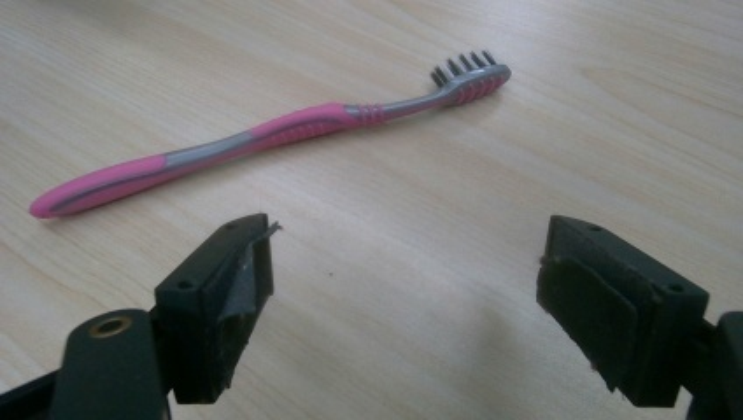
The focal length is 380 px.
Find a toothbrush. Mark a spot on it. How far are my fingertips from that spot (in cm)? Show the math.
Where the fingertips would meet: pixel (401, 231), depth: about 11.2 cm
Toothbrush: pixel (263, 146), depth: about 14.8 cm
Ahead = object depth - fingertip depth = 14.8 - 11.2 = 3.6 cm
Right of the fingertips: about -5.0 cm
Down from the fingertips: about -3.1 cm
Total distance = sqrt(ahead^2 + right^2 + down^2) = sqrt(3.6^2 + (-5.0)^2 + (-3.1)^2) = 6.9 cm
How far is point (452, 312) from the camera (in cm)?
12.6
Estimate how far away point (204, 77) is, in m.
0.168
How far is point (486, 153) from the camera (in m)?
0.151
